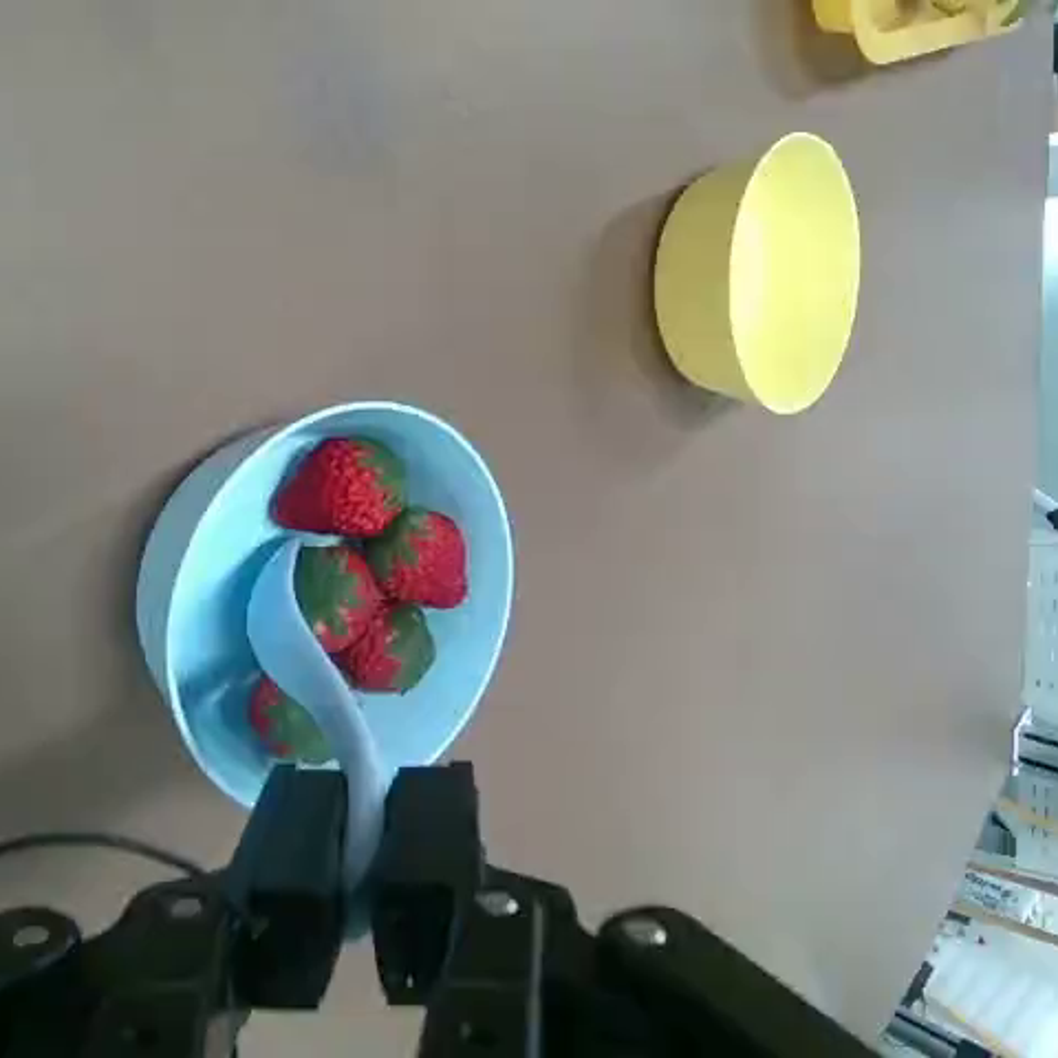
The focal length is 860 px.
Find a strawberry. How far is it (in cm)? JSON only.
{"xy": [342, 490], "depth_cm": 24.4}
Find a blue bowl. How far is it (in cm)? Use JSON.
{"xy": [214, 660], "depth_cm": 25.5}
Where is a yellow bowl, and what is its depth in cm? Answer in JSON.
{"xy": [759, 243], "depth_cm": 42.0}
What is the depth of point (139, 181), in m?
0.227
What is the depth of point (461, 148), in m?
0.298
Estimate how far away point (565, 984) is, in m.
0.099
